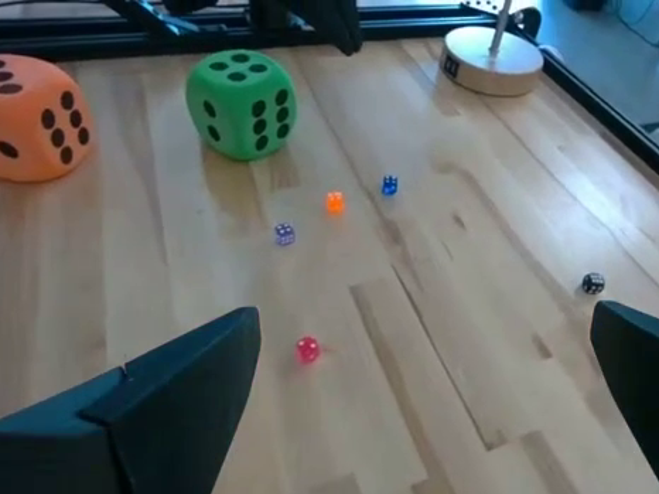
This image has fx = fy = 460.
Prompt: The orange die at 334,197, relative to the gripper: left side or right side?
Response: Left

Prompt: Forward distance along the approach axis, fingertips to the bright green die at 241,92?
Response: 13.3in

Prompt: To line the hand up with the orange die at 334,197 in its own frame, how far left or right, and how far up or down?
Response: Left: 2.6in, down: 1.8in

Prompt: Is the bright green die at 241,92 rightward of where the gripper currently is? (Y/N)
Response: N

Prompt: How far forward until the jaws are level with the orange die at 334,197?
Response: 12.8in

